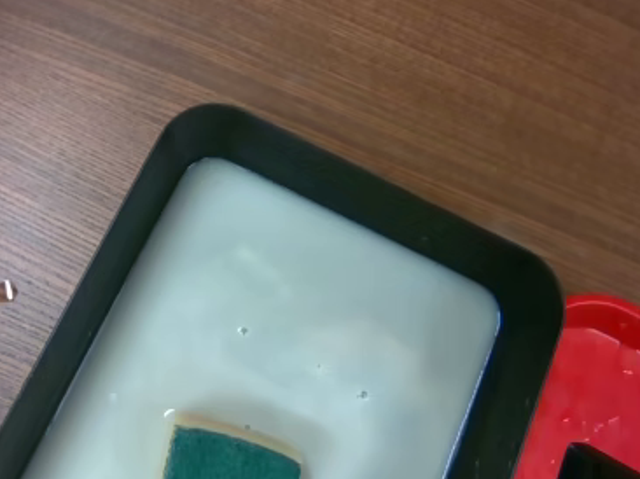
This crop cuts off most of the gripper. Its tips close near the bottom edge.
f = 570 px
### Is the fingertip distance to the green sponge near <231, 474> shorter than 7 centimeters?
No

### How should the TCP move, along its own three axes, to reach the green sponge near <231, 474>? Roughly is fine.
Go 1 inch left, 4 inches down and 4 inches forward.

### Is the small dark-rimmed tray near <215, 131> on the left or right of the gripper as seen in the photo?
I'd say left.

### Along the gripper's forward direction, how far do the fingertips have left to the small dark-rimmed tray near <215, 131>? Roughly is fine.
Close to 7 inches.

